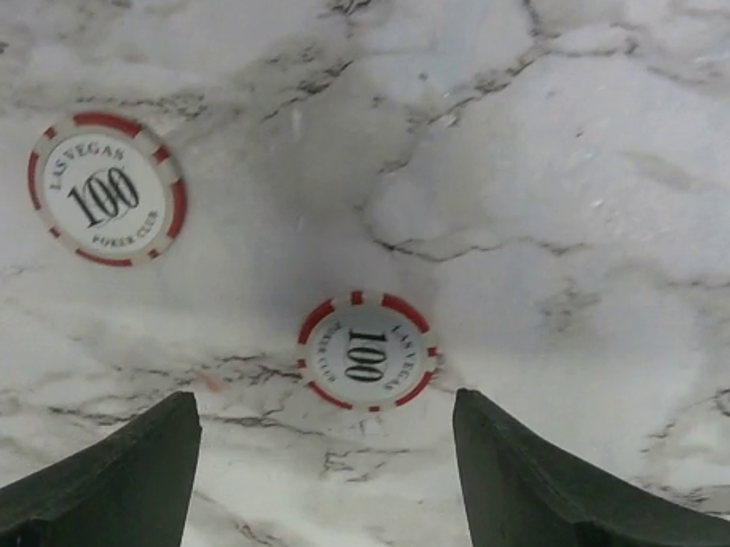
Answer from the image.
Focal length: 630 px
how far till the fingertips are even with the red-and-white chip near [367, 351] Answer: 3.0 cm.
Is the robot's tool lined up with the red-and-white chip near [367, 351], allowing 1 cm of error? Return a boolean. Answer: False
